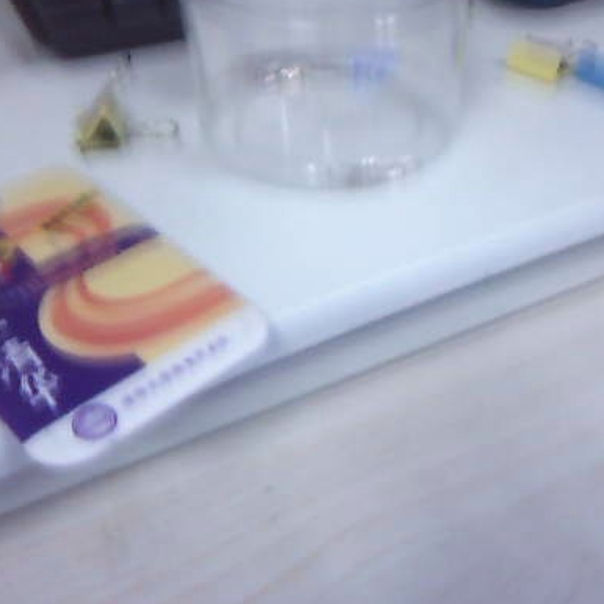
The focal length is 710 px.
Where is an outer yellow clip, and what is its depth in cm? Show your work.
Position in the image: (540, 61)
Opposite edges: (509, 51), (565, 70)
Span in pixels = sqrt((565 - 509)**2 + (70 - 51)**2) = 59 px
Physical span ~ 2.7 cm
Distance from the camera = focal length * physical span / span in pixels = 710 * 2.7 / 59 = 32.5 cm
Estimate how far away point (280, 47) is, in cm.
22.1
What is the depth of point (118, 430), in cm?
16.9
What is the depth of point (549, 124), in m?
0.281
